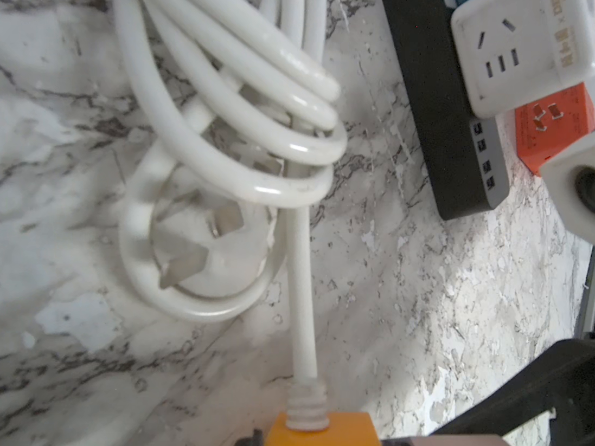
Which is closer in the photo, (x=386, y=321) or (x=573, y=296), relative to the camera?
(x=386, y=321)

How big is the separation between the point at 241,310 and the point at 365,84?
0.133m

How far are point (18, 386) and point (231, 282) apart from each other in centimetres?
5.7

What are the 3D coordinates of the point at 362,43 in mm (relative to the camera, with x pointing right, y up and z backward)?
(35, 87, -197)

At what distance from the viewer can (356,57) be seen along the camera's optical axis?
0.627 feet

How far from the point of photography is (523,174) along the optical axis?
1.180ft

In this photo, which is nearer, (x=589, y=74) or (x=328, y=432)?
(x=328, y=432)

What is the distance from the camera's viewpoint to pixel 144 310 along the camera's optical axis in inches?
4.04

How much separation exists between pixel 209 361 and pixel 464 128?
18.2 centimetres

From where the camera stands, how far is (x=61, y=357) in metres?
0.089

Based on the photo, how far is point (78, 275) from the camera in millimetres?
94

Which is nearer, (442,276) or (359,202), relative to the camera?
(359,202)

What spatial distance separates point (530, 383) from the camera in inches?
4.90

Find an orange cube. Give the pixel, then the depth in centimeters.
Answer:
[554, 122], 33.4 centimeters

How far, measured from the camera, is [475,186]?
8.39 inches

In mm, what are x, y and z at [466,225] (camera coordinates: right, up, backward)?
(119, -2, -250)

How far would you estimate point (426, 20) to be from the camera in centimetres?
21.1

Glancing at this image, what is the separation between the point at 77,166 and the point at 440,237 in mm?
193

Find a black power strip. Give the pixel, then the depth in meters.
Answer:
[442, 90], 0.212 meters
